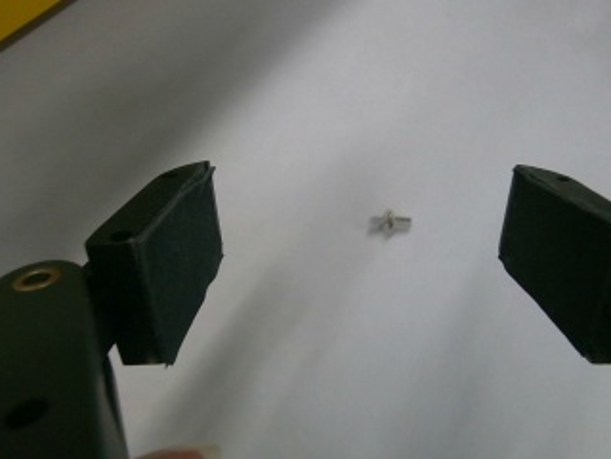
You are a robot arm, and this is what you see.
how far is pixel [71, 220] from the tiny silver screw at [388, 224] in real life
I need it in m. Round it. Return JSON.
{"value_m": 0.12}

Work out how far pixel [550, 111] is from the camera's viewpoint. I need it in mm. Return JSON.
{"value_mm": 190}

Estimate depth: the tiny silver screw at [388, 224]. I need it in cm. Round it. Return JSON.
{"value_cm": 16}

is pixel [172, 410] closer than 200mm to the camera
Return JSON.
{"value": true}

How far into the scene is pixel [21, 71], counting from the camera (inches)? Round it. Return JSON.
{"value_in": 7}

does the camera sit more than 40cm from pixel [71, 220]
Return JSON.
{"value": false}

